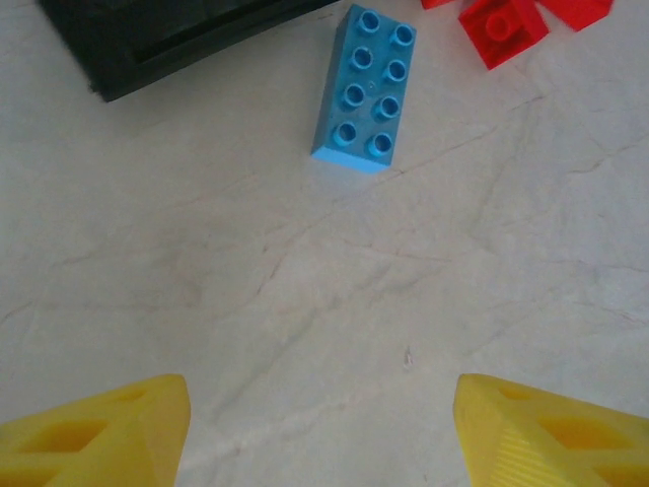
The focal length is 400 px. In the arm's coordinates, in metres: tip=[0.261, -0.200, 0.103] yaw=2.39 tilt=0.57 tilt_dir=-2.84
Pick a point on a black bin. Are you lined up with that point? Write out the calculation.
Black bin: pixel (153, 35)
Spot straight below the gripper: (261, 332)
Gap right in the picture ≈ -0.041 m
Gap up in the picture ≈ 0.104 m
Picture right, in the arm's axes = (cos(yaw), sin(yaw)) = (cos(2.39), sin(2.39)) = (-0.731, 0.683)
Picture up, in the arm's axes = (-sin(yaw), cos(yaw)) = (-0.683, -0.731)
Move = gap right · picture right + gap up · picture up = -0.041 · (-0.731, 0.683) + 0.104 · (-0.683, -0.731) = (-0.041, -0.104) m
Goal = tip + move = (0.261, -0.200) + (-0.041, -0.104) = (0.220, -0.304) m
Distance to move = √((-0.041)² + (-0.104)²) = 0.112 m
Lined up (within 0.02 m)? 0.112 ≥ 0.02, so no
